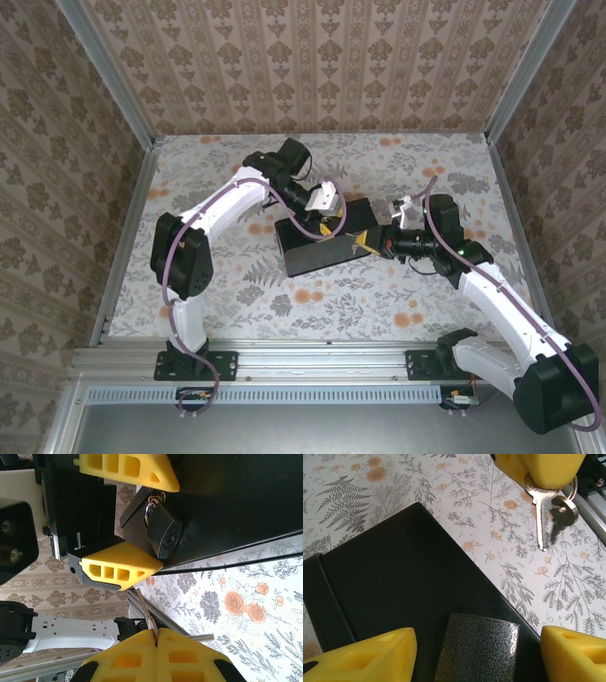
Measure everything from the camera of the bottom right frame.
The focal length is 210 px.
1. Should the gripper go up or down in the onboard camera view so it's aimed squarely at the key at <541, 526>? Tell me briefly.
Head up to aim at the key at <541, 526>.
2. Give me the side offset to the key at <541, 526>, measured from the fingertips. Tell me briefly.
0.024 metres to the right, more or less.
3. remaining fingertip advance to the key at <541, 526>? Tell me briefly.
Approx. 0.011 metres.
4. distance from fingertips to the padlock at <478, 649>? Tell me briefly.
It's 0.007 metres.
